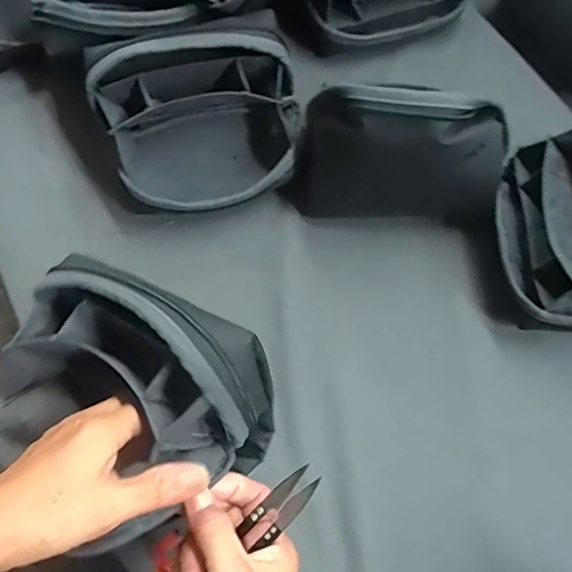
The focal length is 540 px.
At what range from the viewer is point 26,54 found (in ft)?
1.816

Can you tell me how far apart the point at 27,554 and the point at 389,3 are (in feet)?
1.775

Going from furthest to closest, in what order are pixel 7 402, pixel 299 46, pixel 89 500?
pixel 299 46 > pixel 7 402 > pixel 89 500

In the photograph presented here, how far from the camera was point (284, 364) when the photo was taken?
486 millimetres

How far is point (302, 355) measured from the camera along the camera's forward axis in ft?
1.604

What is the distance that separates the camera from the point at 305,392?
48.1cm

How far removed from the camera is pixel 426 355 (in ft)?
1.590

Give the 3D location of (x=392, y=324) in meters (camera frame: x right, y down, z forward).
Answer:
(0.097, 0.035, 0.492)

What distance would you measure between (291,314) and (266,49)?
22.5cm

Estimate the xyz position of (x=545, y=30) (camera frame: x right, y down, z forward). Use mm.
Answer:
(270, -266, 558)

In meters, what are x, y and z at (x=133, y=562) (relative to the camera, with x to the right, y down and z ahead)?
(-0.104, 0.188, 0.365)

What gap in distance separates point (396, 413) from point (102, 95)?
368 mm

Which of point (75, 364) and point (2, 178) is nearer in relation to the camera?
point (75, 364)

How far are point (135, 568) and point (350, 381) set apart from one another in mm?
228

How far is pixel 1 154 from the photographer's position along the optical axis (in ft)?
1.710

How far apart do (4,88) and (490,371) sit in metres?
0.553

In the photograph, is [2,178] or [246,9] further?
[2,178]

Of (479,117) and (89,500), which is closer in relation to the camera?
(89,500)

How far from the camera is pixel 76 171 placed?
1.674 feet

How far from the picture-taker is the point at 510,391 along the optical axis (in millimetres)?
471

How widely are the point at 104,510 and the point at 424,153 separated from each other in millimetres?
306

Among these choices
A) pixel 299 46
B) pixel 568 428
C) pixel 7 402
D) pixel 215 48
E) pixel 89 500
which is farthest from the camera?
pixel 299 46

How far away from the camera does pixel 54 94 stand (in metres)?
0.545
